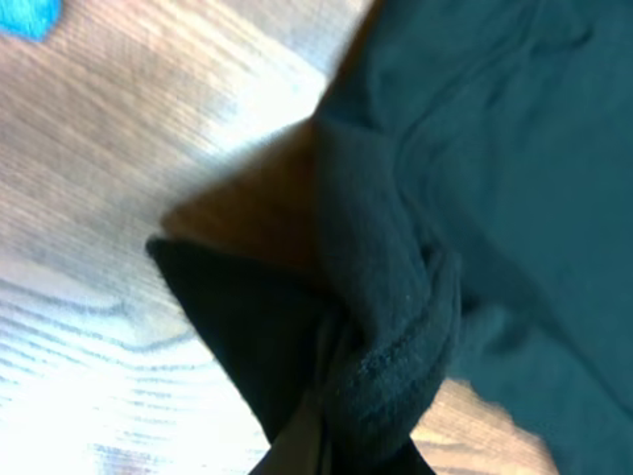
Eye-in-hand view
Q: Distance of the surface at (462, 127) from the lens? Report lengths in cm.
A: 25.3
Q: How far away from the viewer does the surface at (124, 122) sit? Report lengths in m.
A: 0.221
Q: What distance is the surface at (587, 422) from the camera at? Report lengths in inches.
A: 12.5
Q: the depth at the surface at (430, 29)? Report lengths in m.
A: 0.243
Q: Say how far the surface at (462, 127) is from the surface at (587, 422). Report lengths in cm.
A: 25.4
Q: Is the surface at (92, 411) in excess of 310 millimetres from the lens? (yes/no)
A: No.
